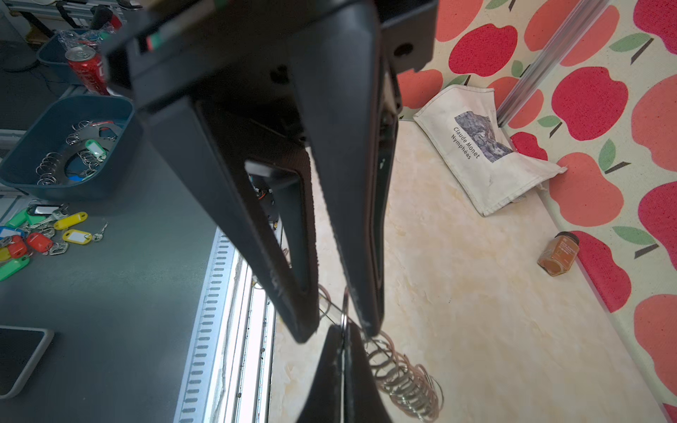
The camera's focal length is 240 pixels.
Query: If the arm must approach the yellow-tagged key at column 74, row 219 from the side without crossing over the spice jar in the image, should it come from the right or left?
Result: left
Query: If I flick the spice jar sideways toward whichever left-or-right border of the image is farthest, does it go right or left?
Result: left
